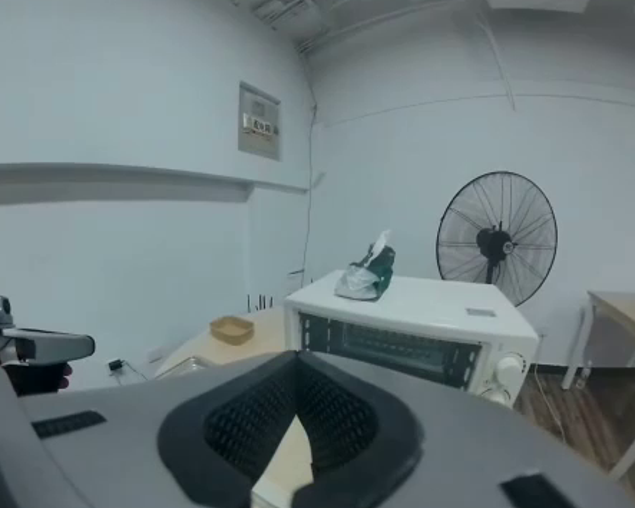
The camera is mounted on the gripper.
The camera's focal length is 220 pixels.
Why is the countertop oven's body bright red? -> It isn't red, the oven's body is white.
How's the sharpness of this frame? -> a bit soft and hazy
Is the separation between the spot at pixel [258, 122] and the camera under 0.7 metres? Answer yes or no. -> No.
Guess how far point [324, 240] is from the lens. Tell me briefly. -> Estimated at 2.10 metres.
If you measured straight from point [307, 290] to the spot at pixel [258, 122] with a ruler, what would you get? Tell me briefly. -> About 1.60 metres.
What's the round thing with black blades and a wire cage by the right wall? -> an electric fan
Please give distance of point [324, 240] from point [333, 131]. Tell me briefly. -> Approximately 1.06 metres.
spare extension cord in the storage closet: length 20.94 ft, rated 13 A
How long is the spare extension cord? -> 20.94 ft
